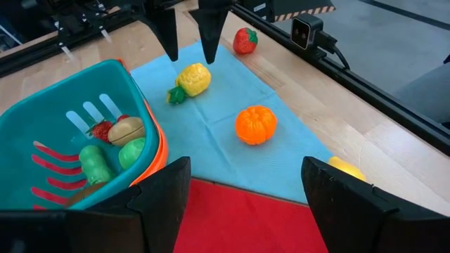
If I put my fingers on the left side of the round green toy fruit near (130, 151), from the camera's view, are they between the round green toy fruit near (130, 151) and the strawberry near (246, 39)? no
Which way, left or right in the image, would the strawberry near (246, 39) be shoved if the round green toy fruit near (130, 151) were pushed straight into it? right
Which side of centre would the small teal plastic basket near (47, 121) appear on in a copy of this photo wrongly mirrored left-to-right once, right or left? right
